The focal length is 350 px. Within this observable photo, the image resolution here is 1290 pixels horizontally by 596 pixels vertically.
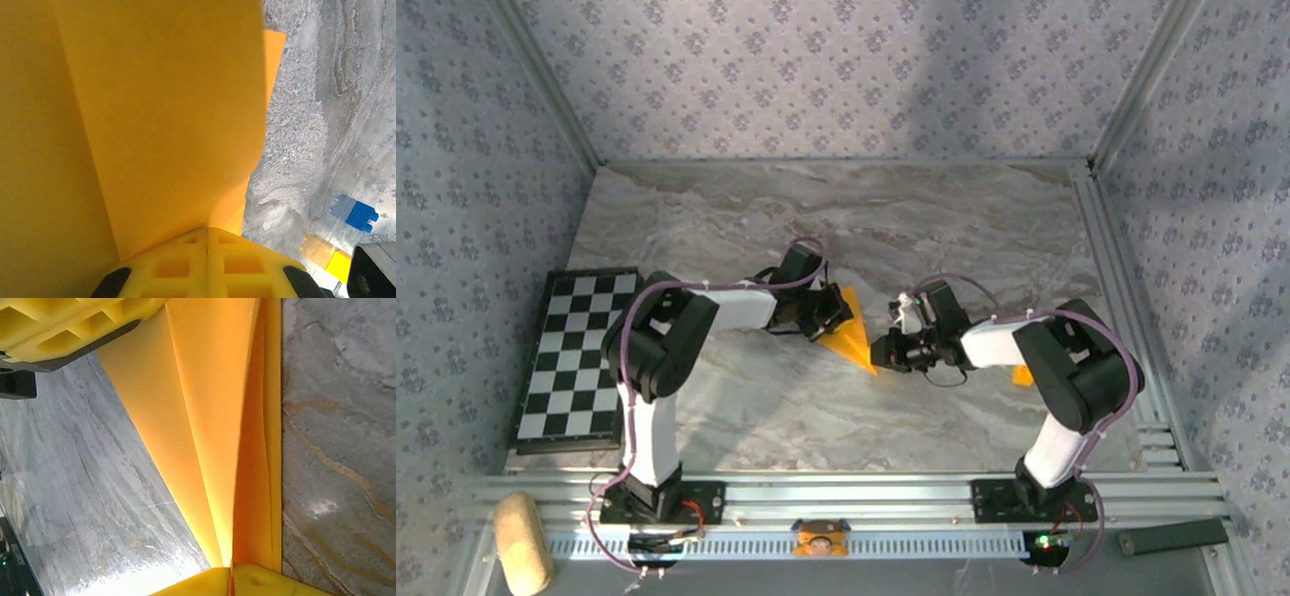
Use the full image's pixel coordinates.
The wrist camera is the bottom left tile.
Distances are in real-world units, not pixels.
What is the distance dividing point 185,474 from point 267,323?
5.5 cm

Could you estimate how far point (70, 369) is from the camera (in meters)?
0.194

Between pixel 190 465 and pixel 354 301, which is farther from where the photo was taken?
pixel 190 465

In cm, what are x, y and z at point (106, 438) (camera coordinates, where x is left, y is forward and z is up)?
(4.2, 16.6, 0.4)

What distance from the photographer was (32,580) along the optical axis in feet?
1.261

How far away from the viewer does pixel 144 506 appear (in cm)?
14.4

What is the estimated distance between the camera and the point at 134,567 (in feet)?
0.526

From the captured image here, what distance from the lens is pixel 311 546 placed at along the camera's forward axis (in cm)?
7.7

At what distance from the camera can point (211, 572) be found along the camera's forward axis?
8.6 cm

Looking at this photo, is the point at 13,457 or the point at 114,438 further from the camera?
the point at 13,457

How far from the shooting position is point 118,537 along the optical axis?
0.172 metres

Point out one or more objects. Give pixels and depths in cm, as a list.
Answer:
- folded layers (242, 414): 8.6 cm

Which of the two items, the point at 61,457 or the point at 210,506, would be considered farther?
the point at 61,457

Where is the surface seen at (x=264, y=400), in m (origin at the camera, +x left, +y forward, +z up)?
(-0.016, 0.081, 0.011)

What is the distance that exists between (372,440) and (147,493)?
9.5 centimetres

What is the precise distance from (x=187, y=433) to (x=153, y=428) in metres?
0.020

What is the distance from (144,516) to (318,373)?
9.8cm

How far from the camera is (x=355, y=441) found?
0.065m
